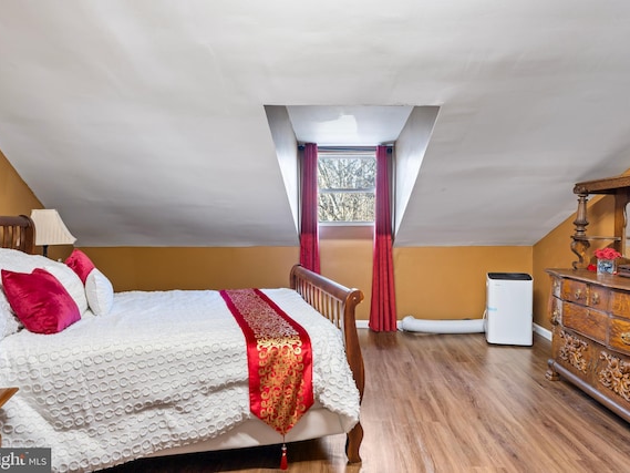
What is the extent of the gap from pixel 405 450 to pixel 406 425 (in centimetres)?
26

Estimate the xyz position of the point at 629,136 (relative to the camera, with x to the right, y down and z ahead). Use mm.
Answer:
(2202, -698, 2767)

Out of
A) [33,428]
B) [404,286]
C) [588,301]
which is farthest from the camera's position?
[404,286]

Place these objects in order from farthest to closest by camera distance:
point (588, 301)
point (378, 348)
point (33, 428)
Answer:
point (378, 348), point (588, 301), point (33, 428)

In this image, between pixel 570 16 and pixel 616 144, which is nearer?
pixel 570 16

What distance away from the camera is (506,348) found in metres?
3.80

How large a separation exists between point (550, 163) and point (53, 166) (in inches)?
154

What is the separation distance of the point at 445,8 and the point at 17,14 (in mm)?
2082

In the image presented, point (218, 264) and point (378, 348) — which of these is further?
point (218, 264)

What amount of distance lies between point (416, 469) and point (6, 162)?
3.58m

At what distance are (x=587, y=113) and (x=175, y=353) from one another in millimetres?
2826

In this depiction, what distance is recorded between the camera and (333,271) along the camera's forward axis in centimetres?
454

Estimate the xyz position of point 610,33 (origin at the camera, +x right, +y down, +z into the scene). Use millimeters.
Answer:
(1480, -1014, 1981)

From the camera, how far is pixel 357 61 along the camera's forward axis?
2.21m

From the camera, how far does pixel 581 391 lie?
276 cm

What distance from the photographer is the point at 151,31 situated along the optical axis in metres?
2.07

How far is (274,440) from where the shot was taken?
1941mm

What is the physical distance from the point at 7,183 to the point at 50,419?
235cm

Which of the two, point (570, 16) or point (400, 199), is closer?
point (570, 16)

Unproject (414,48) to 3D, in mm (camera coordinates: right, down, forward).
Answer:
(519, -979, 2095)

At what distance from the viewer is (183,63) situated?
7.48 feet

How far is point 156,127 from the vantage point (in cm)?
285

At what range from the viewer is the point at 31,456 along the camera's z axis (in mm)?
1277
